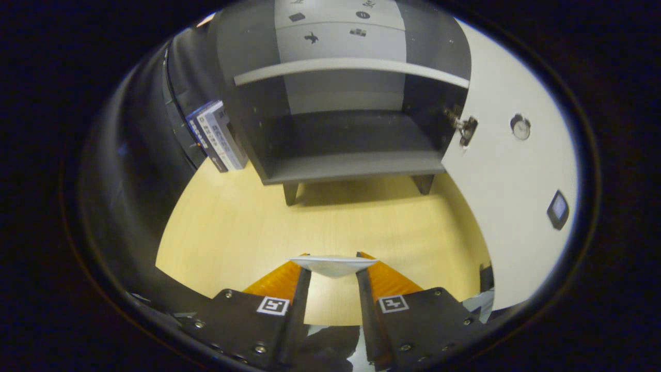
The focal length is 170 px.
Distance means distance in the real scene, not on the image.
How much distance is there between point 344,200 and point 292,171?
146 mm

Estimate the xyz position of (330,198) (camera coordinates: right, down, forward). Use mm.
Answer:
(-9, 15, 375)

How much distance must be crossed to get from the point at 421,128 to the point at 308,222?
378 millimetres

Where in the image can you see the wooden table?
(335, 222)

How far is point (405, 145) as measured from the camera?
1.030 feet

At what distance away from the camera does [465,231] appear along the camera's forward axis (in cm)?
29.5

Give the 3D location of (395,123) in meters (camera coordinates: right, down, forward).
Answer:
(0.158, -0.206, 0.384)

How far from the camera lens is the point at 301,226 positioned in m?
0.34

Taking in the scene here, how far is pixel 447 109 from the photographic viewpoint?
0.744 feet

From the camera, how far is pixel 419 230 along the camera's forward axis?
0.31 m

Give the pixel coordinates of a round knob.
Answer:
(520, 126)

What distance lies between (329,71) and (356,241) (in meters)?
0.49

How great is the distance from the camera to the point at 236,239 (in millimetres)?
325

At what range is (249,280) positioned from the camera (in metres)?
0.27

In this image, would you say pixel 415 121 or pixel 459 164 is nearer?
pixel 459 164

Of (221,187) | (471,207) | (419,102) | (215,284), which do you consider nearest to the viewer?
(471,207)

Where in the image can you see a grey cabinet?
[351,170]

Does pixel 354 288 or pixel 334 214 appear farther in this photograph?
pixel 334 214

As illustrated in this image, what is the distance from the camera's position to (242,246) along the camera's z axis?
1.036 feet

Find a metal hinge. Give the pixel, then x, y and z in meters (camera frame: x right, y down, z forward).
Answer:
(465,126), at (0.201, -0.116, 0.183)

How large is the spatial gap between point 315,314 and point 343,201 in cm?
27.3
